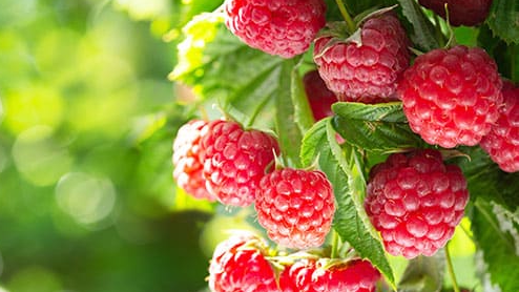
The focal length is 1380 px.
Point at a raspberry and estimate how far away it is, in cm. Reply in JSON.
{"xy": [415, 202], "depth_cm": 27.1}
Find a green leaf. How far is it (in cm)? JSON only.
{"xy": [346, 195], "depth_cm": 28.6}
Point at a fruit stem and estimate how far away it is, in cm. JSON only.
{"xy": [455, 285], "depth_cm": 29.7}
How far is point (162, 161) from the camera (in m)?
0.38
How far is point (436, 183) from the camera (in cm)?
27.7
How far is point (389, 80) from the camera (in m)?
0.27
